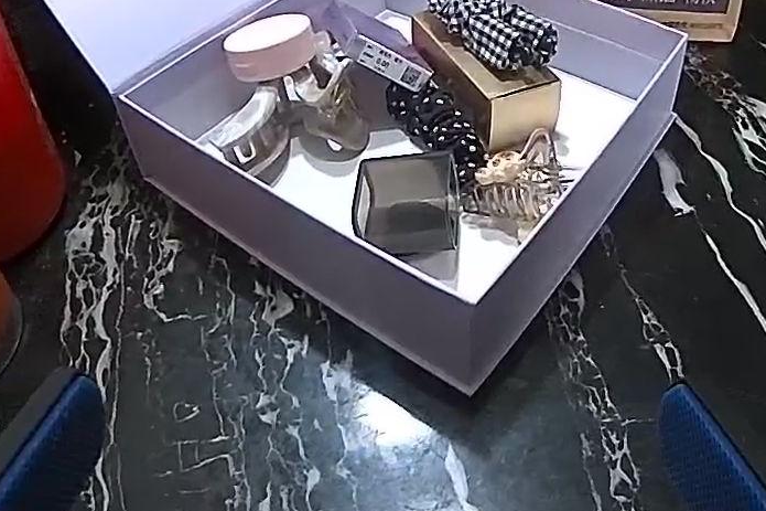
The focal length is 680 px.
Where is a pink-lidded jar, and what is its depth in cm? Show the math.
Position in the image: (272, 52)
Edges: (227, 62), (314, 33)
Size in pixels = √((314 - 227)² + (62 - 33)²) = 92 px
True size ≈ 4.9 cm
Distance from the camera = focal length · true size / size in pixels = 680 · 4.9 / 92 = 36.2 cm
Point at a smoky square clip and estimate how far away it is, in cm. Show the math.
Position in the image: (405, 205)
Edges: (352, 207), (459, 203)
Size in pixels = √((459 - 352)² + (207 - 203)²) = 107 px
True size ≈ 4.8 cm
Distance from the camera = focal length · true size / size in pixels = 680 · 4.8 / 107 = 30.5 cm
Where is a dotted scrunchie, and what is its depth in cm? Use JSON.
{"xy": [433, 113], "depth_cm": 35.5}
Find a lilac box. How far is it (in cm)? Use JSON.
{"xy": [554, 272], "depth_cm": 28.7}
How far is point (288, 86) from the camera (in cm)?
36.9
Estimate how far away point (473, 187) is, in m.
0.32
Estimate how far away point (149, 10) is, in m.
0.36
